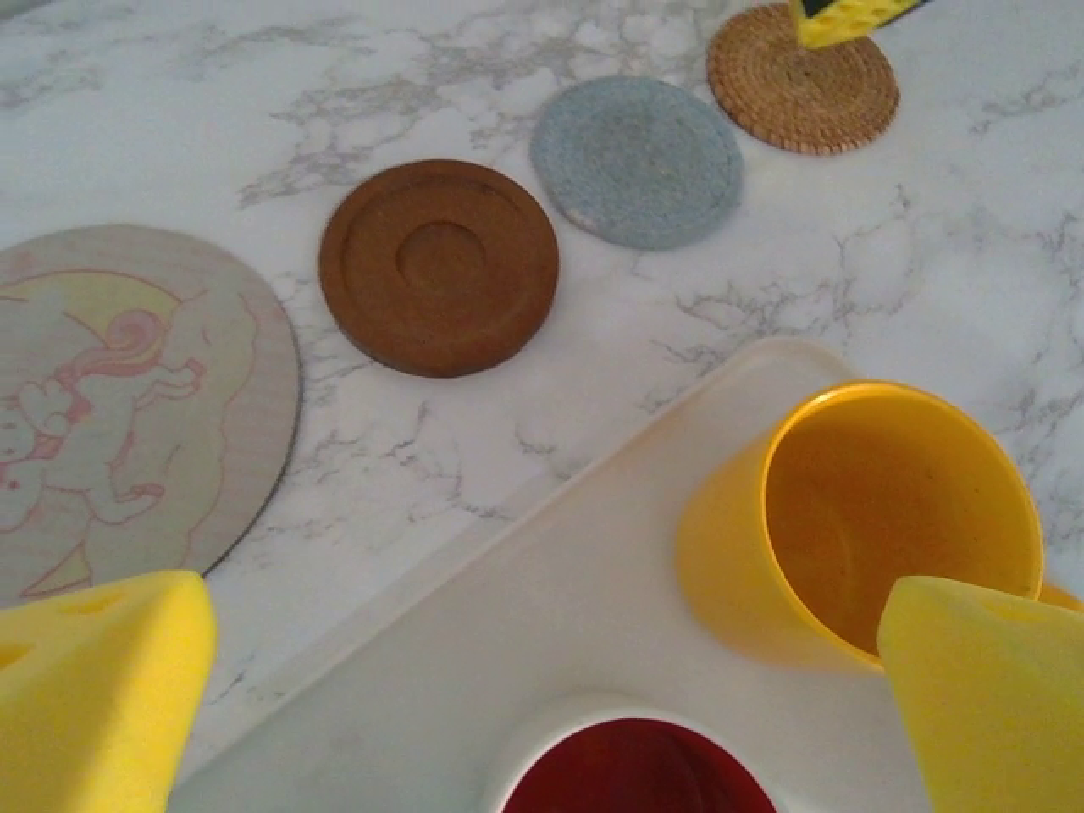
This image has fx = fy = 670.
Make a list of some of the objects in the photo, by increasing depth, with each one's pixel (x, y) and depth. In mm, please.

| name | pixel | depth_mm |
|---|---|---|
| white cup | [561, 720] | 184 |
| white plastic tray | [580, 593] | 260 |
| yellow mug | [793, 551] | 264 |
| round cartoon placemat | [149, 380] | 279 |
| brown round coaster | [434, 268] | 303 |
| light blue round coaster | [637, 163] | 334 |
| brown round coaster | [788, 95] | 359 |

